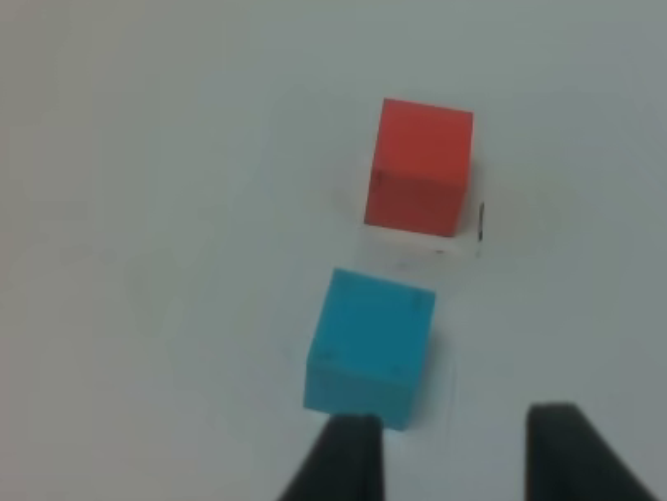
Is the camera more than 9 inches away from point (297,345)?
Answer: Yes
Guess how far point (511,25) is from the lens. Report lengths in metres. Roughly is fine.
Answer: 0.52 metres
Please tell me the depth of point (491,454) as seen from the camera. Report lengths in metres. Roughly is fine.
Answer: 0.37 metres
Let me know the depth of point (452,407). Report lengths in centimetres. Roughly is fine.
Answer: 38 centimetres
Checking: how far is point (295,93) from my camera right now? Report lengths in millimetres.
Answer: 474 millimetres
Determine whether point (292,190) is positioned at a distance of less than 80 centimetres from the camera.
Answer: Yes
